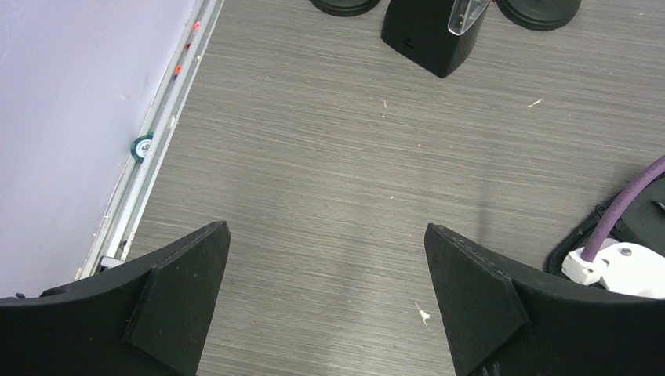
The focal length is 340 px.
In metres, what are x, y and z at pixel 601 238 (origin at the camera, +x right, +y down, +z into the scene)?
(0.196, 0.037, 0.245)

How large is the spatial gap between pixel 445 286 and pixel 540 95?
0.396m

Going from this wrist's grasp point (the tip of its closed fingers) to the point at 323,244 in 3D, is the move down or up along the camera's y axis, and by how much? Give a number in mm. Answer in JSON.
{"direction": "down", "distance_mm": 42}

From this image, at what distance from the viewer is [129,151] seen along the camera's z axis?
446 millimetres

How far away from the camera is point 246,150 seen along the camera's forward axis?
0.398m

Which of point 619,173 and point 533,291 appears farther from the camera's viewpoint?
point 619,173

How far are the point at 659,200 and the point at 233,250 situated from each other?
46.7 centimetres

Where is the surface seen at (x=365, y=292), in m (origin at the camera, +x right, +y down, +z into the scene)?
(0.035, 0.108, 0.350)

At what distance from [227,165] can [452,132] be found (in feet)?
0.882

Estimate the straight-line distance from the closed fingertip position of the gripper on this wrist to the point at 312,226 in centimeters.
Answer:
22.3

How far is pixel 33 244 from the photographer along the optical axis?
33.8 centimetres

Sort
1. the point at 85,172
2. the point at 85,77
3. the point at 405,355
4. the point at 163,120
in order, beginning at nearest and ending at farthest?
the point at 405,355 → the point at 85,77 → the point at 85,172 → the point at 163,120

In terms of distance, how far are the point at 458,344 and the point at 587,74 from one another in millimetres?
467

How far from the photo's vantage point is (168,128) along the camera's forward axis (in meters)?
0.435

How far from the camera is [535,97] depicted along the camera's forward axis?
0.417 metres

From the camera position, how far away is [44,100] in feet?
1.040

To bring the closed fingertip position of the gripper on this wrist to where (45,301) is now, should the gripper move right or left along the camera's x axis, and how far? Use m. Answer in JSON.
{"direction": "left", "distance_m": 0.048}

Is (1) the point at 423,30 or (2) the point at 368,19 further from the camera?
(2) the point at 368,19

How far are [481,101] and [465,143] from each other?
0.063 m

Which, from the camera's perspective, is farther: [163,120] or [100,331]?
[163,120]

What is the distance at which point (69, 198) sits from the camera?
1.214 ft

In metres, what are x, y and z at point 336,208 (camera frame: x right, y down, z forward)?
(0.005, 0.022, 0.376)

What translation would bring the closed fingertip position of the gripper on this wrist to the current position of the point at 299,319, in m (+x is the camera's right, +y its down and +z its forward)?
(-0.030, 0.114, 0.193)

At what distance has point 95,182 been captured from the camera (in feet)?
1.316

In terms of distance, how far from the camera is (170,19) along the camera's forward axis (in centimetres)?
46.8

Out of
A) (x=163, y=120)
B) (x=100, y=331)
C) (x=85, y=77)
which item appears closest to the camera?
(x=100, y=331)

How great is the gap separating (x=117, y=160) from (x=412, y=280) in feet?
1.278
